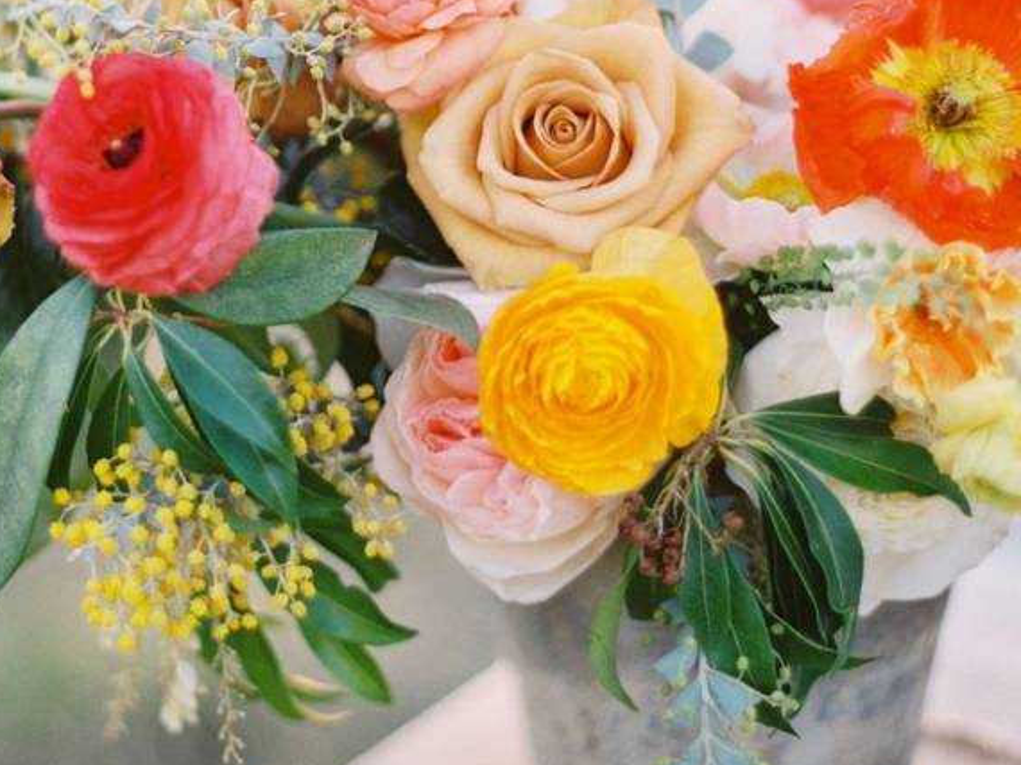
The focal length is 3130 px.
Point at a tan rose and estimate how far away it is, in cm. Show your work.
Position in the image: (566, 147)
Endpoints: (423, 201), (728, 90)
Size in the image = sqrt((728 - 423)^2 + (201 - 90)^2) = 325 px
Physical size ≈ 9.1 cm
Depth = focal length * physical size / size in the image = 3130 * 9.1 / 325 = 87.6 cm
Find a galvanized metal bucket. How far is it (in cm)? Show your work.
Position in the image: (627, 746)
Endpoints: (529, 722), (914, 749)
Size in the image = sqrt((914 - 529)^2 + (749 - 722)^2) = 386 px
Physical size ≈ 11.8 cm
Depth = focal length * physical size / size in the image = 3130 * 11.8 / 386 = 95.7 cm
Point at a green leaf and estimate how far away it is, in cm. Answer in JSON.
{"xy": [24, 429], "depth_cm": 85.9}
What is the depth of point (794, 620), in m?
0.877
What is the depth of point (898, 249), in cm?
84.0
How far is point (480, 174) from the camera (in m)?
0.879
